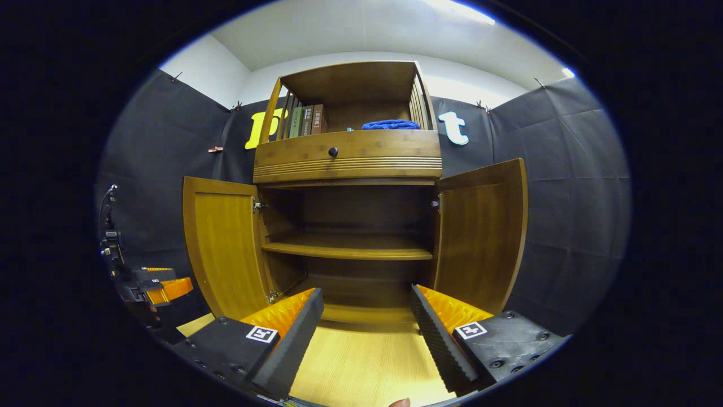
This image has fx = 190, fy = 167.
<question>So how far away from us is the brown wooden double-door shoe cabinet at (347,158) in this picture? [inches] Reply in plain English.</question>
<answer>Approximately 17.3 in.</answer>
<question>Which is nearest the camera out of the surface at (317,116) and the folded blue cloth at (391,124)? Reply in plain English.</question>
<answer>The folded blue cloth at (391,124) is closest.</answer>
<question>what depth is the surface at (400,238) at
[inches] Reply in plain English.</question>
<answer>The camera is 25.8 in from the surface at (400,238).</answer>
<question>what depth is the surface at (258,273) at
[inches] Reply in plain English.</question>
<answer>It's roughly 18.0 in from the lens.</answer>
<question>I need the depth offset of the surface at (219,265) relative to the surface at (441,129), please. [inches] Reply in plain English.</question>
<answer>I'd say -24.2 in.</answer>
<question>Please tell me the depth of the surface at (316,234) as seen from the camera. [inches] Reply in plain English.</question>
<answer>29.2 in, roughly.</answer>
